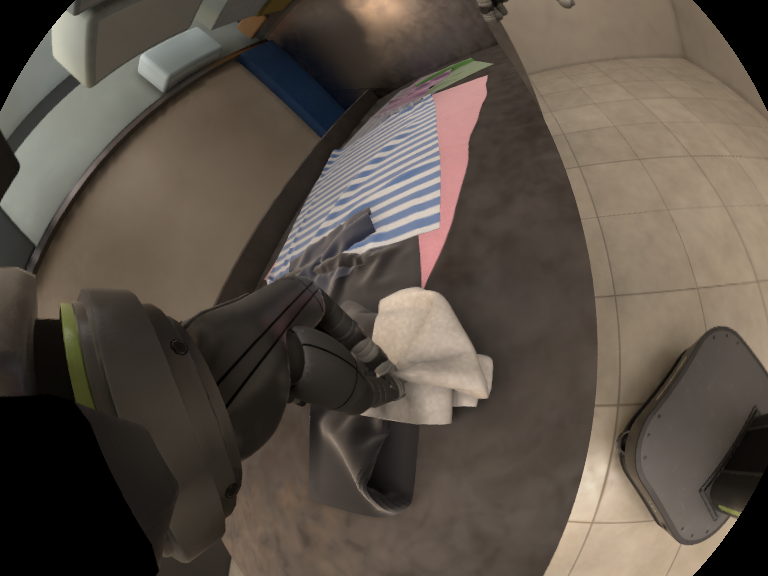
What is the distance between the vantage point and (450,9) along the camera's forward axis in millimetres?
581

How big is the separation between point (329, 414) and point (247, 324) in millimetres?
230

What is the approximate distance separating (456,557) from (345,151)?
38.54 inches

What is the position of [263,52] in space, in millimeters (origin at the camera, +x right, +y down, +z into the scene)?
(-611, -1195, 790)

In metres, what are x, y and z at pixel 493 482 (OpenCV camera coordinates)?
(0.078, 0.138, 0.132)

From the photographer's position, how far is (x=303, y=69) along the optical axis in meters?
0.99

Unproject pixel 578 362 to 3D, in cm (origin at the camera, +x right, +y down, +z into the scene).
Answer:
(13.9, 5.3, 14.0)

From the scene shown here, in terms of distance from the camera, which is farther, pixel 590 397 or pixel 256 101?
pixel 256 101

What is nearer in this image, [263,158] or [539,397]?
[539,397]

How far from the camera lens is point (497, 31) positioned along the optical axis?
59.8 centimetres

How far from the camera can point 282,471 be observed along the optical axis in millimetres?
248

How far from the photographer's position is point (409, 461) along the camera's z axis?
0.18 meters

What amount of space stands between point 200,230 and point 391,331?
34.24 inches

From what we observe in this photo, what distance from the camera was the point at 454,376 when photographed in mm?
137

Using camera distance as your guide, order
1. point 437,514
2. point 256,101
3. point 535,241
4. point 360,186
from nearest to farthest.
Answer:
point 437,514 < point 535,241 < point 360,186 < point 256,101

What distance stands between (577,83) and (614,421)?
249.0 cm

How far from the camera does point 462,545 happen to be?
11.1 cm

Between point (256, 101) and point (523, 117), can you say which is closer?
point (523, 117)

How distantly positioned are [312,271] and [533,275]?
1.112 ft

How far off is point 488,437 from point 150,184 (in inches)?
42.54

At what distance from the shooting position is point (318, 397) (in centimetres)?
7.7

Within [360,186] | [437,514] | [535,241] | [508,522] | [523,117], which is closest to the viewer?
[508,522]

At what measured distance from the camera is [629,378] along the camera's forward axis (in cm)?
49.1
